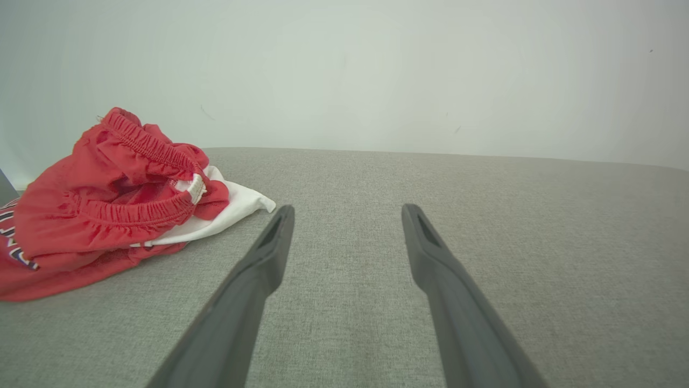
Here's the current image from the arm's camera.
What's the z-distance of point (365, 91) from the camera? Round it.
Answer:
60 cm
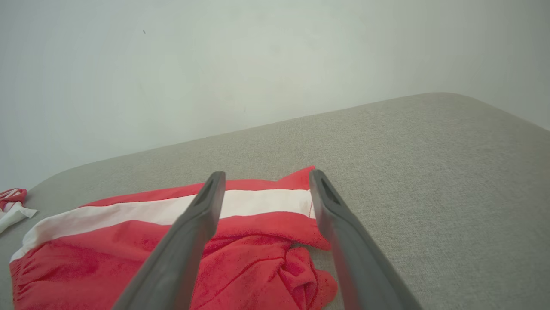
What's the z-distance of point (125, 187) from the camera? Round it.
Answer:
35 cm
